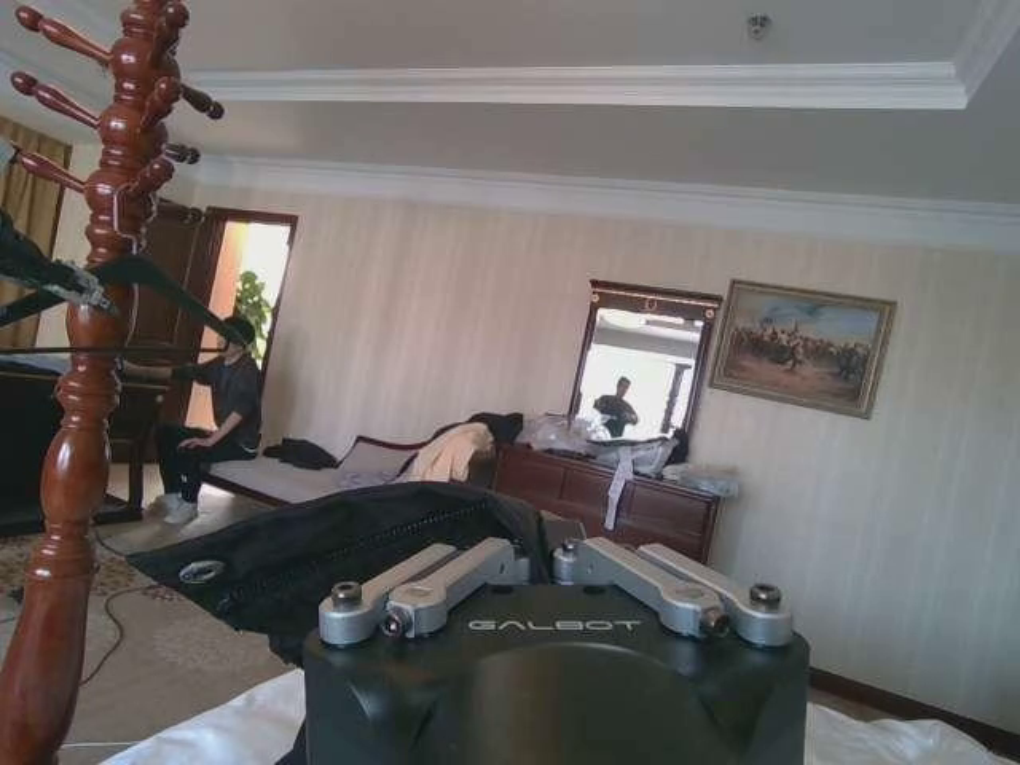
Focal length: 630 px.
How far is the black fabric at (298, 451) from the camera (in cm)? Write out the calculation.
Physical span ≈ 46.1 cm
Edges: (275, 444), (337, 465)
Apparent span = √((337 − 275)² + (465 − 444)²) = 65 px
Distance = focal length × physical span ÷ apparent span = 630 × 46.1 ÷ 65 = 446.8 cm
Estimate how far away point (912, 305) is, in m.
3.14
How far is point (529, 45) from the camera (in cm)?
270.7
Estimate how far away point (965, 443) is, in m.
3.02
